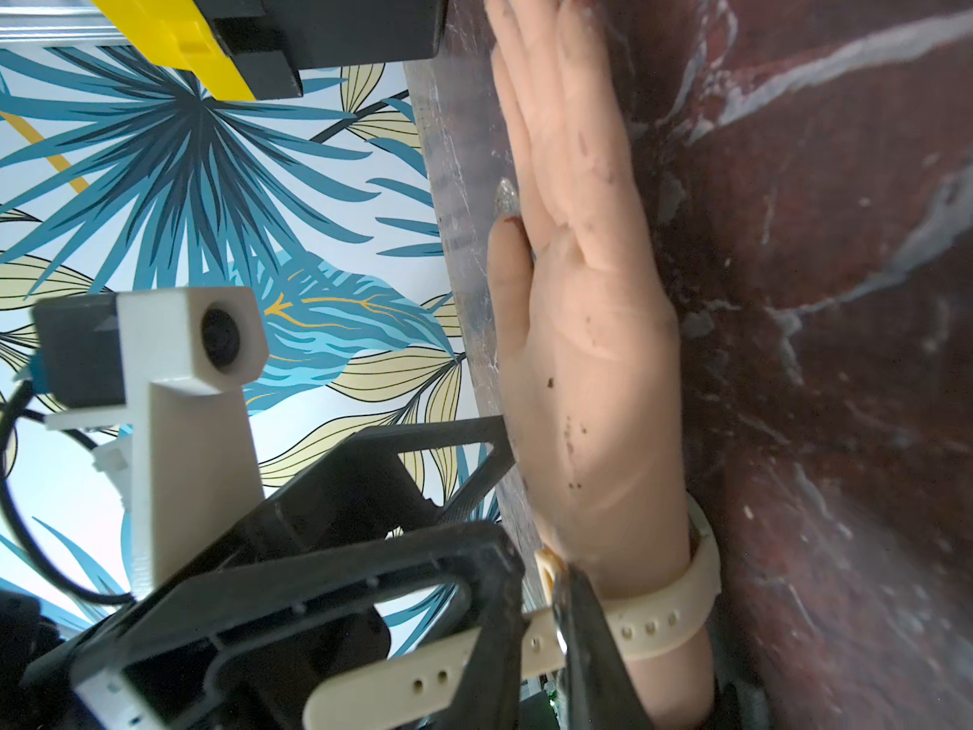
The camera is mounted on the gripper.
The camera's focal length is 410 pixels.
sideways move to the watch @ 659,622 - 1.1 in right
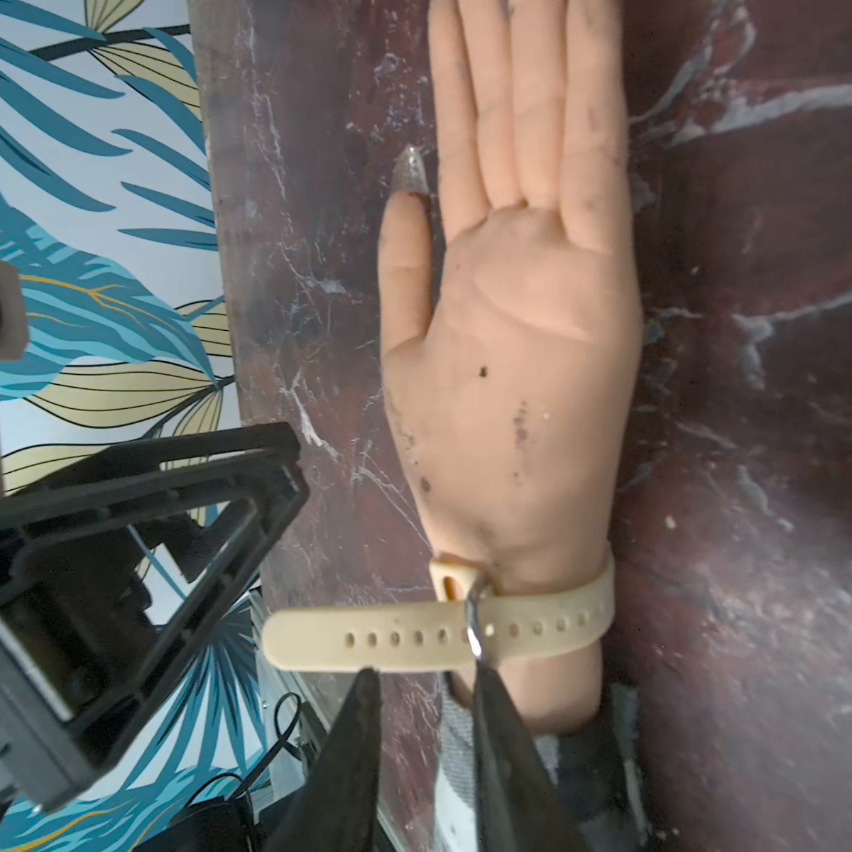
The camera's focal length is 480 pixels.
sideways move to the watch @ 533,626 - 1.0 in right
